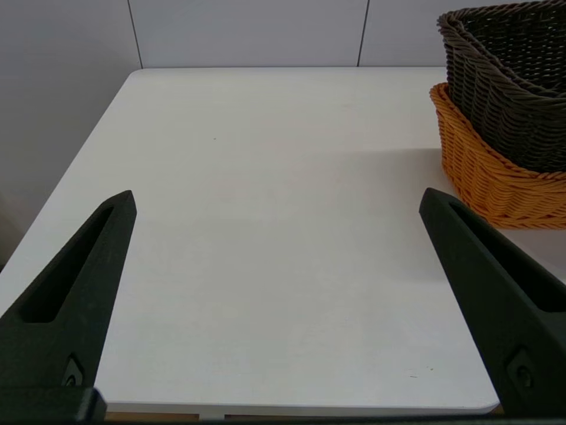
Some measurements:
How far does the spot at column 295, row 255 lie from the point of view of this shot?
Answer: approximately 36.6 centimeters
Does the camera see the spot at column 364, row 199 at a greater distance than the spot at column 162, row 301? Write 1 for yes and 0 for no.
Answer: 1
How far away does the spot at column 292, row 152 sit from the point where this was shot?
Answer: approximately 49.6 centimeters
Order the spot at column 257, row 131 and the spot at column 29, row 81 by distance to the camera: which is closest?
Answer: the spot at column 257, row 131
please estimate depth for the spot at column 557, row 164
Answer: approximately 33.8 centimeters
